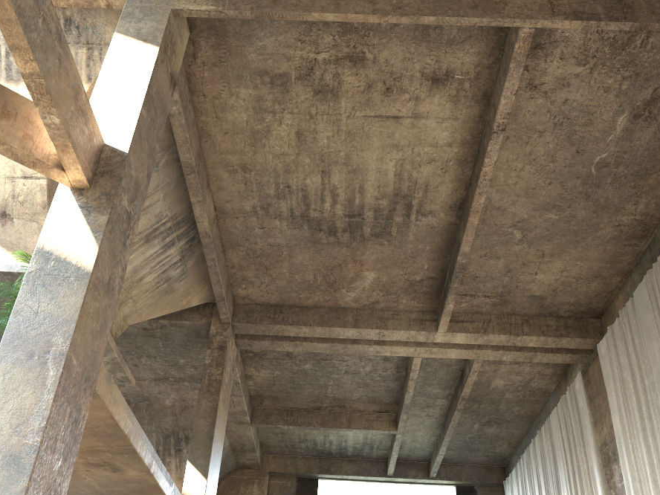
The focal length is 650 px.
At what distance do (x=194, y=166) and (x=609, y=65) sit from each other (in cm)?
632

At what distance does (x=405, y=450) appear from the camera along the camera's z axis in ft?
68.1

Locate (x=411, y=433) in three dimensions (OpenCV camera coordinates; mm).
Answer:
(2530, 5748, 19712)

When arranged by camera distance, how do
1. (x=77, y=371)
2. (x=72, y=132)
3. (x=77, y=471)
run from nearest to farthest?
(x=77, y=371) → (x=72, y=132) → (x=77, y=471)

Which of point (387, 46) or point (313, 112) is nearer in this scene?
point (387, 46)

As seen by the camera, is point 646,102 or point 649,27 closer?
point 649,27

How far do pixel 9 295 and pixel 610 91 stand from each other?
28.4 feet

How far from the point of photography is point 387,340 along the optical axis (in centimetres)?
1451

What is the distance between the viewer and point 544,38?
935 centimetres

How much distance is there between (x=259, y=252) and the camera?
13.2 metres

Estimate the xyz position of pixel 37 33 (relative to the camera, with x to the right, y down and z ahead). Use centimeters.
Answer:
(-239, -173, 561)

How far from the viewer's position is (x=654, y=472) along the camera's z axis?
36.1 feet

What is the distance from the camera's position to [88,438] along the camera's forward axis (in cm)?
707

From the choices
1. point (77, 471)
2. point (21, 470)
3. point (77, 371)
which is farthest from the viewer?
point (77, 471)

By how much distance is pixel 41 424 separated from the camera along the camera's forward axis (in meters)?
5.04

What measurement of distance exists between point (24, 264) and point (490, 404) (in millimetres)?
13048

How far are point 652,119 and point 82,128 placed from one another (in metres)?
8.22

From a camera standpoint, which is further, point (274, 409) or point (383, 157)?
point (274, 409)

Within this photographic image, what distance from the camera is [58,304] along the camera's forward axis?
228 inches

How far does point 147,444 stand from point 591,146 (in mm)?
8154

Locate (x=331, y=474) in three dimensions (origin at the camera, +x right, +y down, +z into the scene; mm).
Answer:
(40, 7626, 21251)

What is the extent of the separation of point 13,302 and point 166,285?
563 cm

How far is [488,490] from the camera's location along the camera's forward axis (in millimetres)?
21241
